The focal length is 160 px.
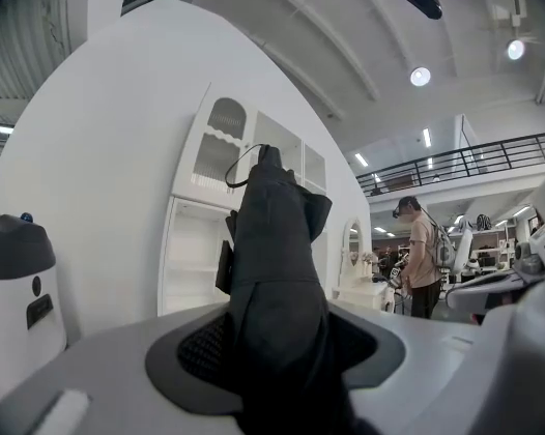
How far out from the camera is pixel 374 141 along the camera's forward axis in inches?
174.88

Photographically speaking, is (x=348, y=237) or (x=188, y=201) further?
(x=348, y=237)

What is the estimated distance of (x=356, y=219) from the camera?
1.93 m

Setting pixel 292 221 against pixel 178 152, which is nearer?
pixel 292 221

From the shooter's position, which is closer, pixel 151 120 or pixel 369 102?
pixel 151 120

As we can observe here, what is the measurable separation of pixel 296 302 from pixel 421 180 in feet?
16.81

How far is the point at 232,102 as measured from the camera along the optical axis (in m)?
0.72

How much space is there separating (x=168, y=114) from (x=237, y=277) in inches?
42.09

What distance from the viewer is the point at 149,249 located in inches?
23.80

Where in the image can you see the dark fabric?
(280,273)

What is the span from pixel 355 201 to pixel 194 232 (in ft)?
7.30

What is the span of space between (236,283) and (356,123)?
620.1 centimetres

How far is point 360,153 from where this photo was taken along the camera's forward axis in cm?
505.4

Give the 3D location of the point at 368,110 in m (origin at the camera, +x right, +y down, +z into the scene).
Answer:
(3.050, -3.534, 4.037)

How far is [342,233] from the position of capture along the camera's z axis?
1.75 metres

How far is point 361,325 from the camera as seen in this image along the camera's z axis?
2.48 inches

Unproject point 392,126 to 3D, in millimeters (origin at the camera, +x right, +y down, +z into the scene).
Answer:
(3786, -2981, 3880)

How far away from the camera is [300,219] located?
0.11m
